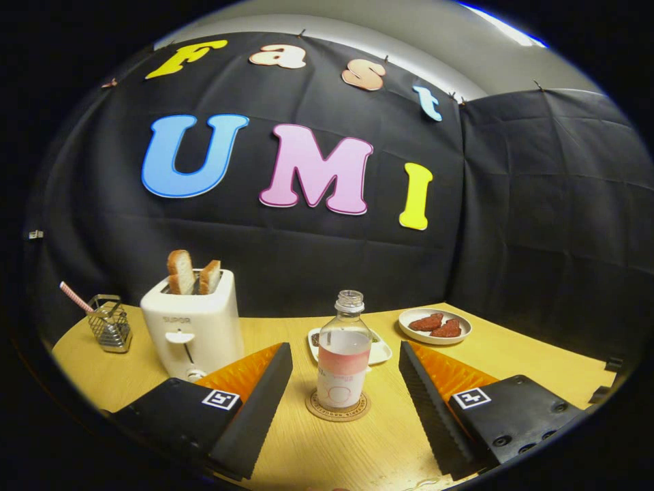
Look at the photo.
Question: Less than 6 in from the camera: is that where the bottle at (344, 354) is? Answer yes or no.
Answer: no

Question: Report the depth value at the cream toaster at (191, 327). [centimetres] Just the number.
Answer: 20.2

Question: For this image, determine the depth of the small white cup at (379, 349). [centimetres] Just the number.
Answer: 40.4

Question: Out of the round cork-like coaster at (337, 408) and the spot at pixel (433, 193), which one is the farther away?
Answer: spot at pixel (433, 193)

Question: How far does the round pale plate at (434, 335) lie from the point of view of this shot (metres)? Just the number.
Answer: 0.448

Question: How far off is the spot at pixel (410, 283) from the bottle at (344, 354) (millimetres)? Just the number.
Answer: 745

